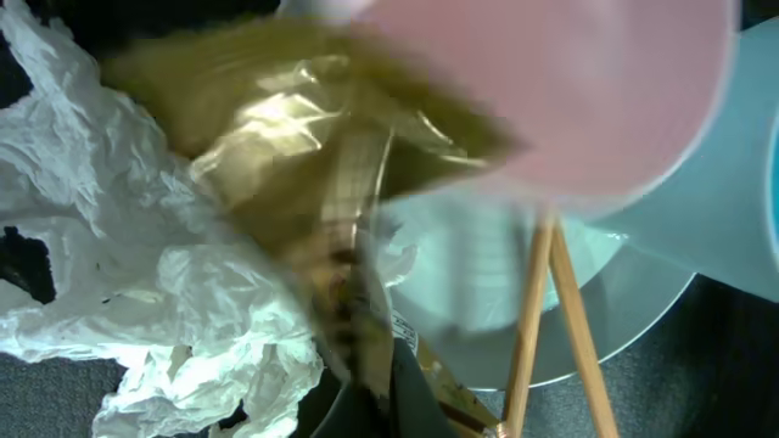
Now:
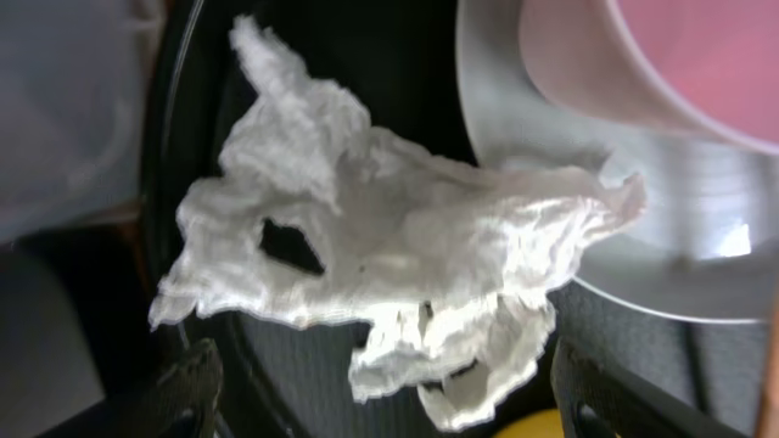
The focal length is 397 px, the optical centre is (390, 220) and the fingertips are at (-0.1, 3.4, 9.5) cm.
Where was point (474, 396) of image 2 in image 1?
out of view
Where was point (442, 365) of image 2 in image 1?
[202, 416]
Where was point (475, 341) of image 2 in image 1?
[235, 392]
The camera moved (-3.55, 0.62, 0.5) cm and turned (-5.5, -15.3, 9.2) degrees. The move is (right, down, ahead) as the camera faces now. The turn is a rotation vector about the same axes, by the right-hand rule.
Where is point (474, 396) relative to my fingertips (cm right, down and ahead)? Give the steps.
Same point in image 1: out of view, so can't triangulate
Depth by eye ~ 14.5 cm
Right of the camera = (x - centre x) * depth / focal length = (474 - 390) * 14.5 / 397 = 3.1 cm
Down from the camera = (y - centre y) * depth / focal length = (396 - 220) * 14.5 / 397 = 6.4 cm
Offset = (right, down, depth) - fingertips = (3.1, 6.4, 14.5) - (-0.1, 3.4, 9.5) = (3.2, 3.0, 5.0) cm
Is that point where the fingertips would close? no
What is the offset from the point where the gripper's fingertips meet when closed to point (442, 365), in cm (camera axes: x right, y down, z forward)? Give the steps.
Same point in image 1: (202, 416)
Lens distortion: small
Corrected for the turn = (202, 416) rotated by (5.5, 15.3, -9.2) degrees = (350, 375)
Parallax in x = 350 - 442 = -92 px
Pixels from centre = 350 - 390 = -40 px
Depth = (focal length * move right - pixels from centre * move ahead) / parallax = (397 * (-3.55) - (-40) * 0.5) / (-92) = (-1409.35 - (-20)) / (-92) = -1389.35 / (-92) = 15.1 cm
Right of the camera = (x - centre x) * depth / focal length = (442 - 390) * 15.1 / 397 = 2.0 cm
Down from the camera = (y - centre y) * depth / focal length = (365 - 220) * 15.1 / 397 = 5.5 cm
Offset = (right, down, depth) - fingertips = (2.0, 5.5, 15.1) - (-0.1, 3.4, 9.5) = (2.1, 2.1, 5.6) cm
Is that point where the fingertips would close? no
